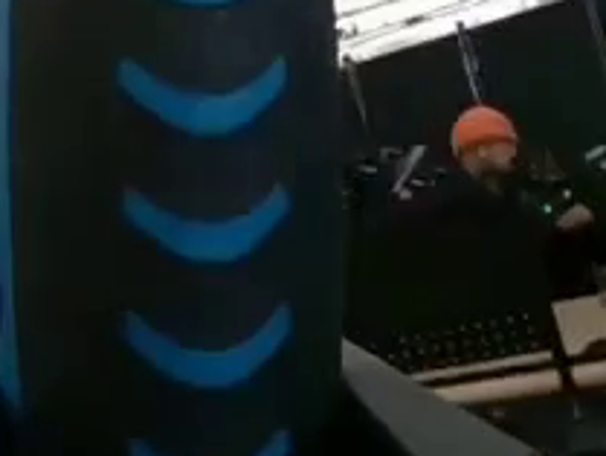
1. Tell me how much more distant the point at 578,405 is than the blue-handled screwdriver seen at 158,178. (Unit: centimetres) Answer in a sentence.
The distance from the camera to the point at 578,405 exceeds that to the blue-handled screwdriver seen at 158,178 by 204 cm.
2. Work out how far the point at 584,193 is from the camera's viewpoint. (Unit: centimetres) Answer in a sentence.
From where the picture was taken, the point at 584,193 is about 253 cm away.
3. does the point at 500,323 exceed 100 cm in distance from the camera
Yes
